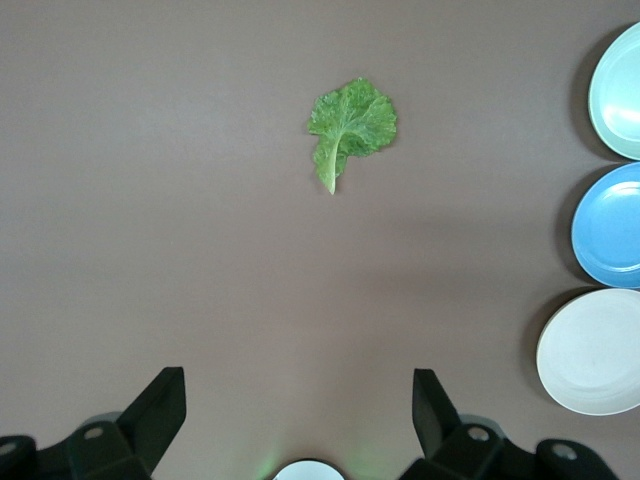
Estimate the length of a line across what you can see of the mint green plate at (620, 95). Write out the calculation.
Real size ≈ 15.4 cm
Edges: (614, 40), (614, 151)
Size in pixels = 151 - 40 = 111 px
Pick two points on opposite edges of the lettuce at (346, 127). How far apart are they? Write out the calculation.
Real size ≈ 13.7 cm
Edges: (313, 156), (383, 95)
Size in pixels = √((383 - 313)² + (156 - 95)²) = 93 px
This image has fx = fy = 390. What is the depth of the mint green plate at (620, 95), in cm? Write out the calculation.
Depth = focal length · real size / size in pixels = 390 · 15.4 / 111 = 54.1 cm
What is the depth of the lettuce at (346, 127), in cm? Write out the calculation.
Depth = focal length · real size / size in pixels = 390 · 13.7 / 93 = 57.5 cm
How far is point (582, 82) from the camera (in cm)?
57.5
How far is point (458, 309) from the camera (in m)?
0.651
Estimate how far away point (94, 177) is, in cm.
62.1
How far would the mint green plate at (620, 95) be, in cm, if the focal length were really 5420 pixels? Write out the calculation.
Depth = focal length · real size / size in pixels = 5420 · 15.4 / 111 = 752.0 cm
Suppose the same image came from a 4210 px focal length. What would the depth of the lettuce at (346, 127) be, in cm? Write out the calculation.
Depth = focal length · real size / size in pixels = 4210 · 13.7 / 93 = 620.2 cm
